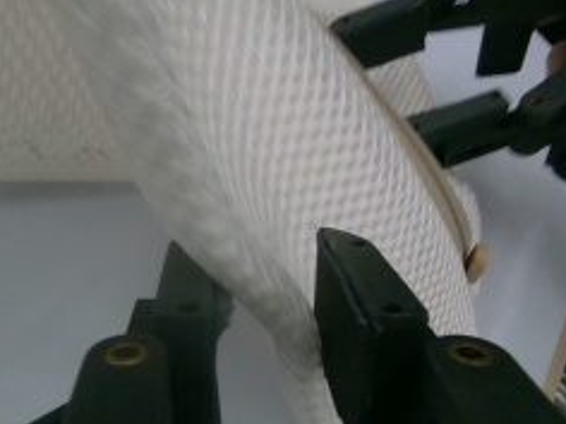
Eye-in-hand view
- The surface at (332, 257) and the surface at (473, 20): distance? Use cm. A rough figure will do.
= 15
- How far from the camera would you say the surface at (473, 20) is? Use cm. A rough figure will do.
= 21
- I'd like the distance from the camera to the surface at (63, 336). Use cm. A rough figure will do.
= 15
- depth of the surface at (452, 25)
Use cm. A rough figure will do.
= 21
